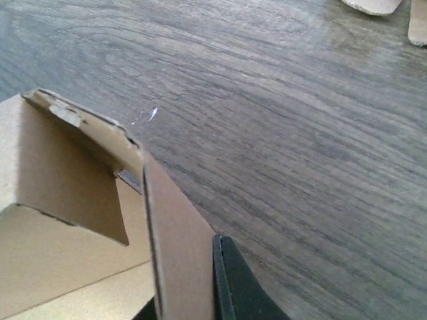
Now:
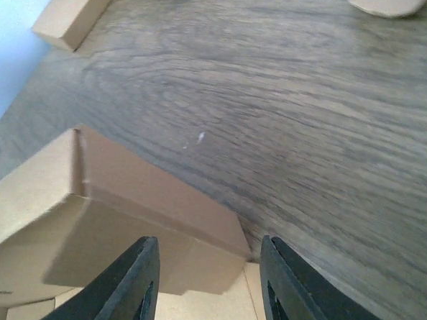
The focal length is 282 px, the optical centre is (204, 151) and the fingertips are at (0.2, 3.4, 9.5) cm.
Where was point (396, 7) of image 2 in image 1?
[374, 6]
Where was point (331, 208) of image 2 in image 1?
[299, 204]
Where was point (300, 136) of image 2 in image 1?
[269, 124]
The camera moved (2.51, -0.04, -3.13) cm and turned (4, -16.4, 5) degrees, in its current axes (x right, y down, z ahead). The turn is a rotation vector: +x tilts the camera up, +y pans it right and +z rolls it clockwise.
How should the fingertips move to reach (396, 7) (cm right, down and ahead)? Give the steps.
In image 1: (374, 6)
Lens distortion: small
With the camera's turn undone = (374, 6) rotated by (-4, 16.4, -5) degrees = (483, -23)
Parallax in x = 483 − 396 = 87 px
Pixels from centre = 483 − 204 = 279 px
Depth = (focal length × move right − pixels from centre × move ahead) / parallax = (282 × 2.51 − 279 × (-3.13)) / 87 = (707.82 − (-873.27)) / 87 = 1581.09 / 87 = 18.2 cm
Right of the camera ≈ 12.6 cm
Down from the camera ≈ -9.4 cm
Offset = (right, down, depth) − fingertips = (12.6, -9.4, 18.2) − (0.2, 3.4, 9.5) = (12.4, -12.8, 8.7) cm
Between the fingers? no
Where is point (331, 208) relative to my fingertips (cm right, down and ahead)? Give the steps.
In image 1: (299, 204)
Lens distortion: small
With the camera's turn undone = (299, 204) rotated by (-4, 16.4, -5) degrees = (411, 221)
Parallax in x = 411 − 331 = 80 px
Pixels from centre = 411 − 204 = 207 px
Depth = (focal length × move right − pixels from centre × move ahead) / parallax = (282 × 2.51 − 207 × (-3.13)) / 80 = (707.82 − (-647.91)) / 80 = 1355.73 / 80 = 16.9 cm
Right of the camera = (x − centre x) × depth / focal length = (331 − 204) × 16.9 / 282 = 7.6 cm
Down from the camera = (y − centre y) × depth / focal length = (208 − 151) × 16.9 / 282 = 3.4 cm
Offset = (right, down, depth) − fingertips = (7.6, 3.4, 16.9) − (0.2, 3.4, 9.5) = (7.4, 0.0, 7.4) cm
Between the fingers? no
